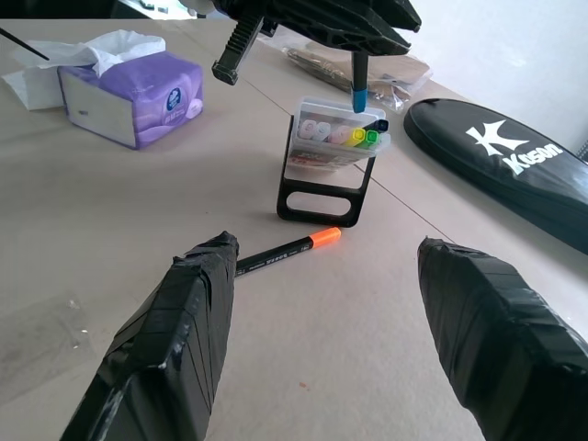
quick one: does the purple tissue pack at [148, 96] move right or left to get to the pen at [327, 236]?
Answer: Right.
Quick one: the purple tissue pack at [148, 96] narrower than 6 centimeters?
Answer: No.
In the image, to move the purple tissue pack at [148, 96] to the pen at [327, 236], is the direction down or up?
Answer: Down.
